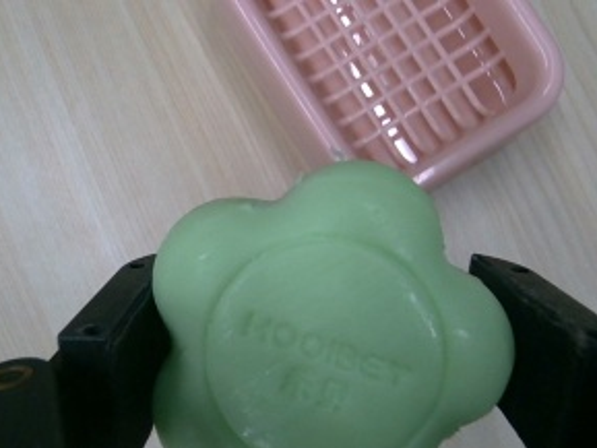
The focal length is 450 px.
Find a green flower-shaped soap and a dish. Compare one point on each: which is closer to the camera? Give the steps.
Green flower-shaped soap: pixel (325, 341), depth ≈ 6.7 cm
Dish: pixel (401, 79), depth ≈ 16.5 cm
Comparison: 6.7 < 16.5
Answer: green flower-shaped soap
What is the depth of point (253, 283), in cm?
6.8
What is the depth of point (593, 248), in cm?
17.3
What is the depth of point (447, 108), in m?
0.16
